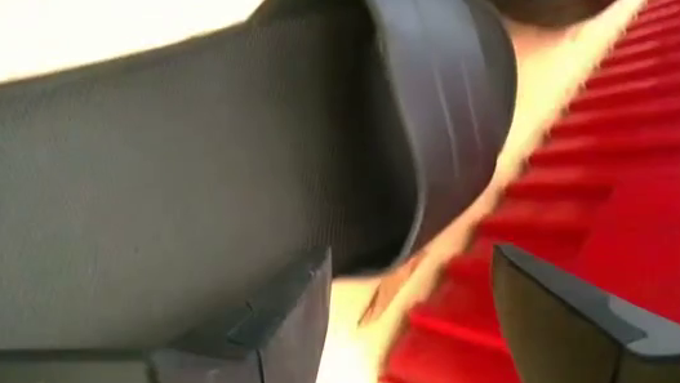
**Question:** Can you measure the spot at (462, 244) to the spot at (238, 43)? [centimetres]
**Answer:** 15.0 centimetres

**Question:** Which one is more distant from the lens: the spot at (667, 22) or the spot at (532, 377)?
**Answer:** the spot at (667, 22)

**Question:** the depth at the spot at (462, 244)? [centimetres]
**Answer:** 22.3 centimetres

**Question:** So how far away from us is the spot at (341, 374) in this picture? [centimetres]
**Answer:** 18.1 centimetres

